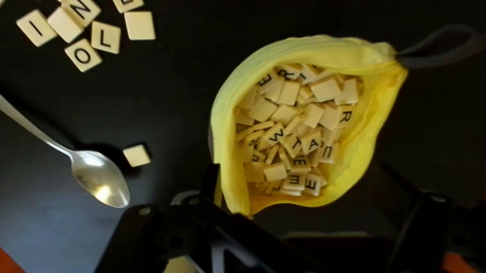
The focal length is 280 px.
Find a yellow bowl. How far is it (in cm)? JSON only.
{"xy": [224, 114], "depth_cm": 18.5}
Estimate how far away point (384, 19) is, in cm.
21.5
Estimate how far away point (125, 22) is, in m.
0.200
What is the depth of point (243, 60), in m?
0.221
